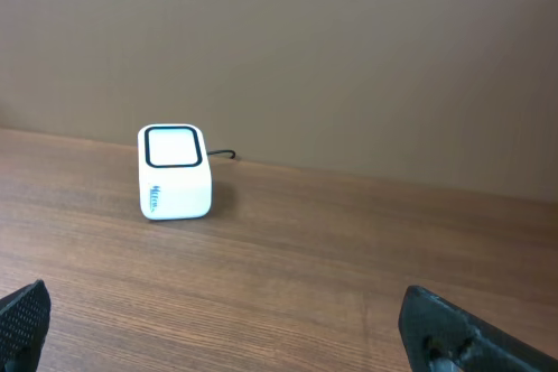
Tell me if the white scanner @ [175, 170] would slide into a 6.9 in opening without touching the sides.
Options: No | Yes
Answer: Yes
